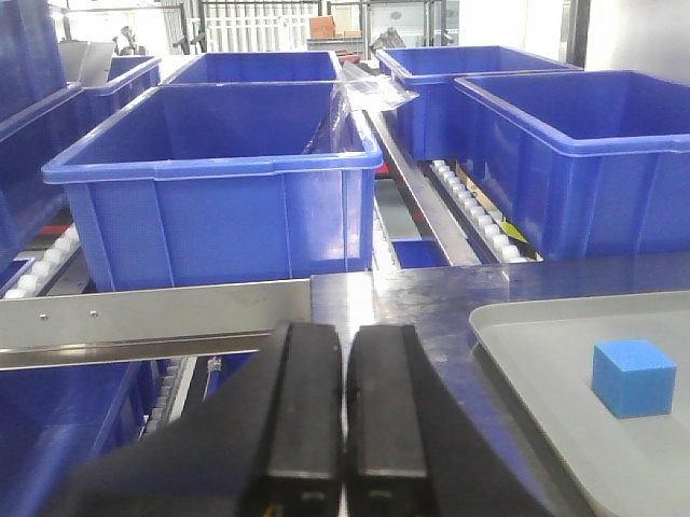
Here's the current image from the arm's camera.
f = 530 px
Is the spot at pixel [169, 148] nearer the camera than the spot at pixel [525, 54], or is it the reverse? spot at pixel [169, 148]
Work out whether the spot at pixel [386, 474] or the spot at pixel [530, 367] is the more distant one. spot at pixel [530, 367]
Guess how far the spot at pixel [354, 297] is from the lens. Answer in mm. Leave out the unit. 537
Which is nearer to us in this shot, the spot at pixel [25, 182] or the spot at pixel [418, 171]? spot at pixel [25, 182]
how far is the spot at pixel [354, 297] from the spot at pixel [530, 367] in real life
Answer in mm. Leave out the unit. 190
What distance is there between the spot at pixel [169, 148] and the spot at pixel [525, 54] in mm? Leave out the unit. 835
